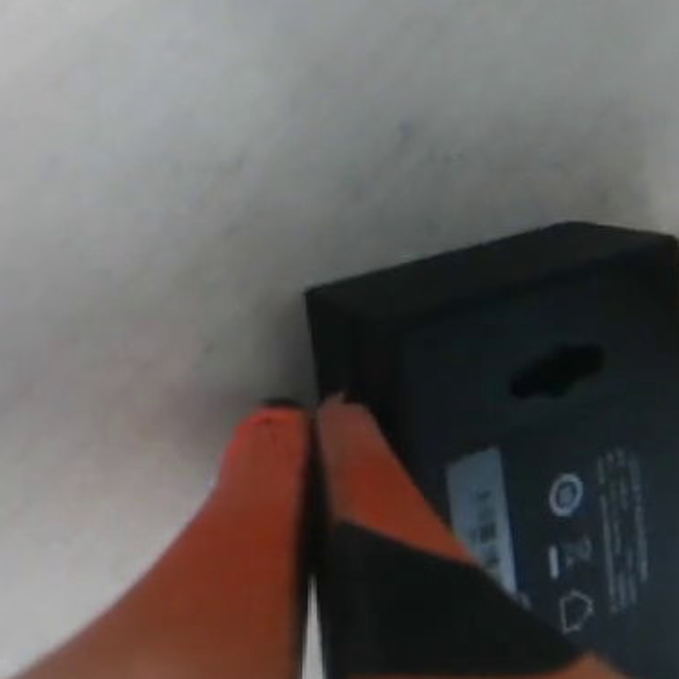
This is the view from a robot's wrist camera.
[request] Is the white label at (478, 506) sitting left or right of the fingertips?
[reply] Right
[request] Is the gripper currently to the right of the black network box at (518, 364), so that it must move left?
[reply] Nope
